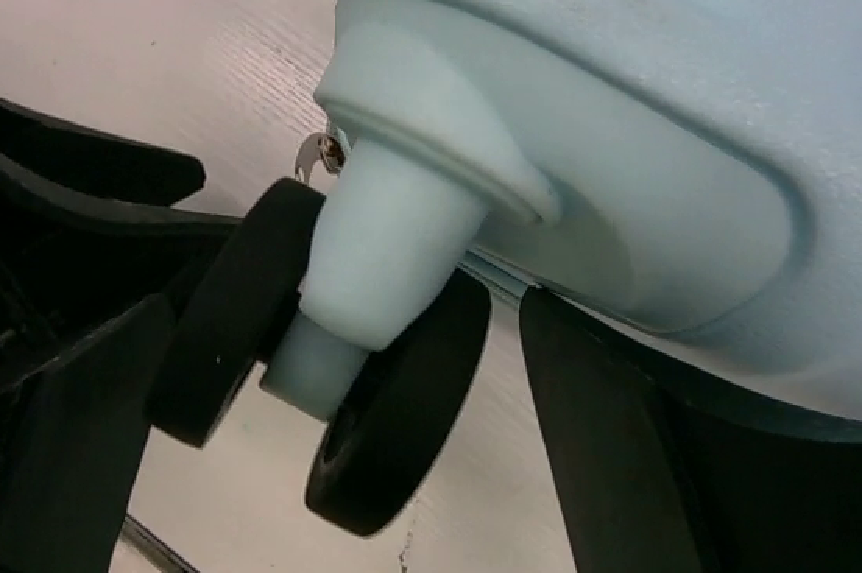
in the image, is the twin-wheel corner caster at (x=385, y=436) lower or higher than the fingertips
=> lower
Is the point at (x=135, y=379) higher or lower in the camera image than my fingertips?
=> lower
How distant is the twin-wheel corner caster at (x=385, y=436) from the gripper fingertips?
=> 48 millimetres
